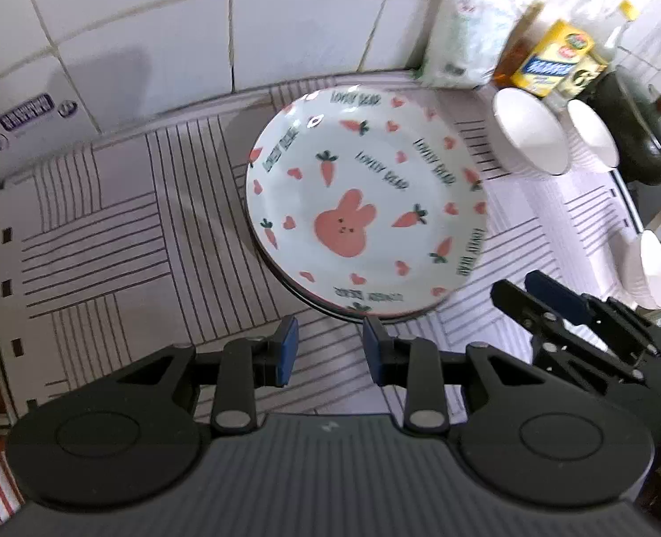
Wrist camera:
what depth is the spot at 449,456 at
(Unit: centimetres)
5.1 centimetres.
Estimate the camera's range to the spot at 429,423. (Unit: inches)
2.5 inches.
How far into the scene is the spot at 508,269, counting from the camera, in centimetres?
32.9 centimetres.
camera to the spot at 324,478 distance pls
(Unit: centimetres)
4.8 centimetres.
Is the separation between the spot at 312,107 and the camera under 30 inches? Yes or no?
Yes.
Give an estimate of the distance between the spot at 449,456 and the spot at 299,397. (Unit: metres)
0.215 metres.
